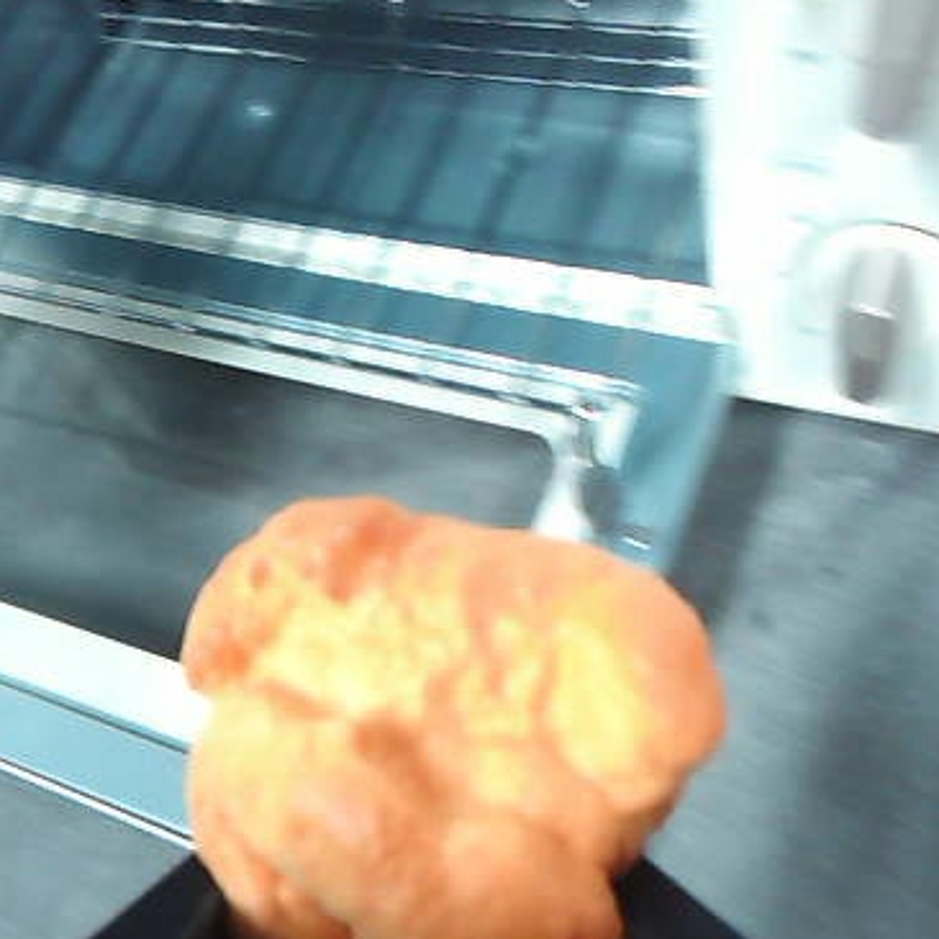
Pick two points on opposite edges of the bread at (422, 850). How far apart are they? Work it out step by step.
Physical span ~ 4.2 cm
Edges: (198, 850), (642, 850)
Apparent span = 642 - 198 = 444 px
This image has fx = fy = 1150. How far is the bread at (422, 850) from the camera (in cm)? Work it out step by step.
Distance = focal length * physical span / apparent span = 1150 * 4.2 / 444 = 10.9 cm
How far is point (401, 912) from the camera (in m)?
0.098
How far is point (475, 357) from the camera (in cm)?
32.2
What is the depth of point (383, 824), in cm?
10.0
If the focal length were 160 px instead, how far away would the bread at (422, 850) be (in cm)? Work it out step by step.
Distance = focal length * physical span / apparent span = 160 * 4.2 / 444 = 1.5 cm
